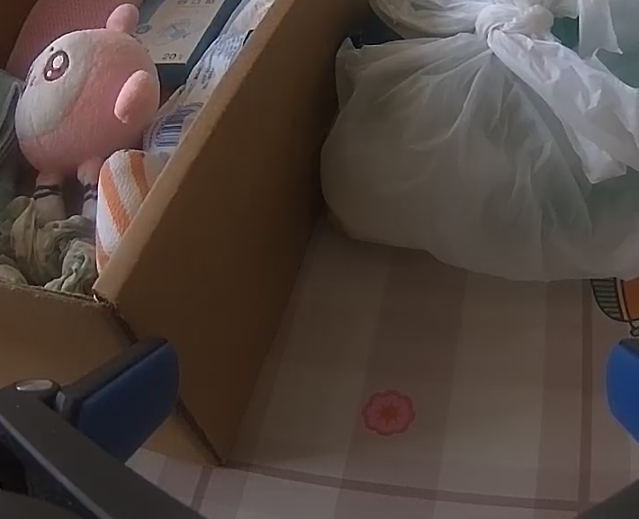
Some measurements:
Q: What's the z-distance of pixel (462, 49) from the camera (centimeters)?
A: 29.3 centimeters, roughly.
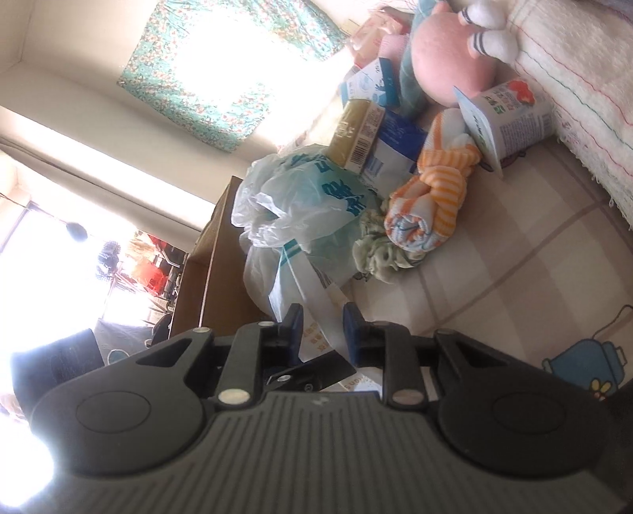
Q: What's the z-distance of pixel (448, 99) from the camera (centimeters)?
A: 22.2 centimeters, roughly.
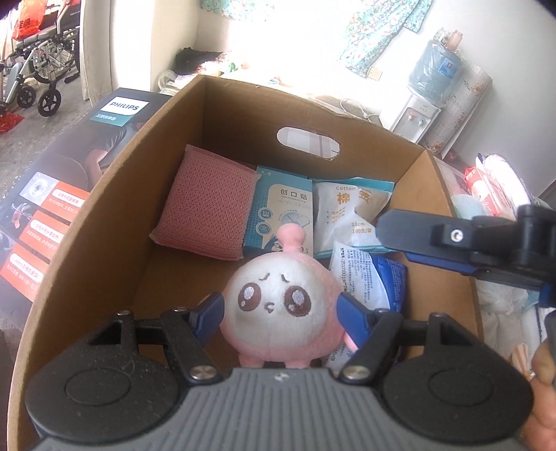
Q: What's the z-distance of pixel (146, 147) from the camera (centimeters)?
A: 17.3 centimeters, roughly.
